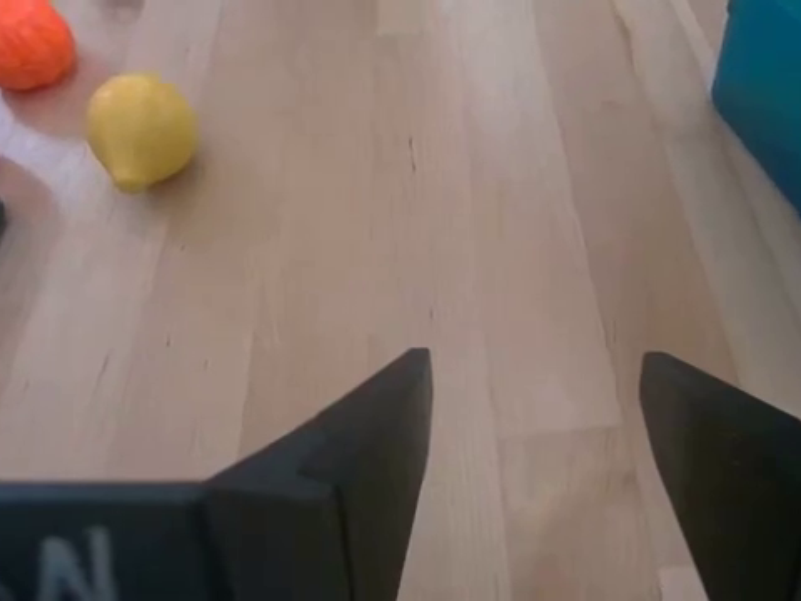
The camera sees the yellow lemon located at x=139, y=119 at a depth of 233mm.
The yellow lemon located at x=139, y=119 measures 44mm across.
